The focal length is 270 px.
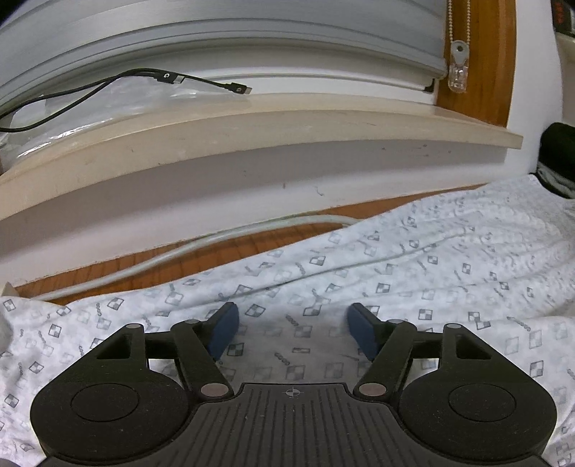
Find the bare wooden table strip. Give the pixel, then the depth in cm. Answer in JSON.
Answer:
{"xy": [230, 247], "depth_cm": 22.2}

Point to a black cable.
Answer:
[167,77]

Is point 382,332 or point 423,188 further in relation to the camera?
point 423,188

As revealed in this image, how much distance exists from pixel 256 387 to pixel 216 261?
16.0 cm

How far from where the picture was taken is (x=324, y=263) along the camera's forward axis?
0.191 m

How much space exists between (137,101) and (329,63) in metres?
0.221

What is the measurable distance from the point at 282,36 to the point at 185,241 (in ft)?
0.753

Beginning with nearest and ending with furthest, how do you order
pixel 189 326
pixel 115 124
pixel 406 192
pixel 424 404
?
1. pixel 424 404
2. pixel 189 326
3. pixel 115 124
4. pixel 406 192

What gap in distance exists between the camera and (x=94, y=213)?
0.589 ft

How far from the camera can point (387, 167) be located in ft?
0.930

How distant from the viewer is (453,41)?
0.873 feet

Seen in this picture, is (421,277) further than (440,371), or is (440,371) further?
(421,277)

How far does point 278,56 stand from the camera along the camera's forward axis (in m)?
0.242

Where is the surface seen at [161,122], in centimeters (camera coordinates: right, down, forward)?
(-8.6, -8.1, 14.7)

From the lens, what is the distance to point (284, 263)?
19.0cm

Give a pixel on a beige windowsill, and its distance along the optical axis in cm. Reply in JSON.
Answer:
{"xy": [251, 132], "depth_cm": 16.4}

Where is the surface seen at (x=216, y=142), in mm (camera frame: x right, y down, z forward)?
(-49, -66, 158)

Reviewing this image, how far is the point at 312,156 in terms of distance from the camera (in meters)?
0.242

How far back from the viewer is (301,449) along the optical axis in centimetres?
4.1

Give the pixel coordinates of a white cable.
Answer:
[197, 244]

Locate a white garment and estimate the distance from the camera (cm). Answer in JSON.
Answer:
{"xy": [413, 272], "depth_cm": 19.1}

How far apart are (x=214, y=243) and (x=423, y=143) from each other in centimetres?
26.5
